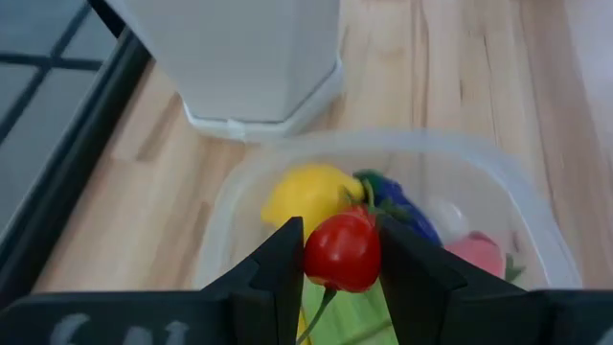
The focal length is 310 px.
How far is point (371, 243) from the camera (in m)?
0.09
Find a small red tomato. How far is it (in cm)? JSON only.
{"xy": [341, 248], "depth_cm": 8.9}
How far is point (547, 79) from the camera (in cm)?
23.4
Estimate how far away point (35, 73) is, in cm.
159.4
